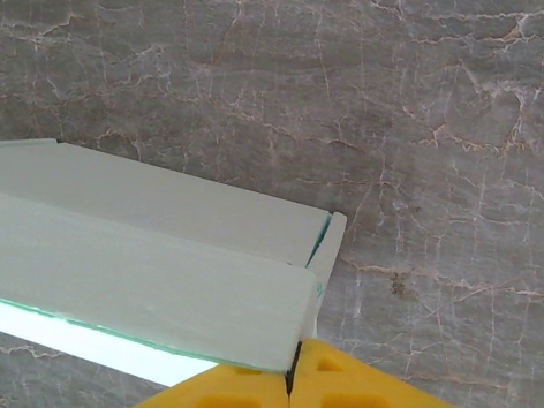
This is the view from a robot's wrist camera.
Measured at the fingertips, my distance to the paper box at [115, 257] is five centimetres.
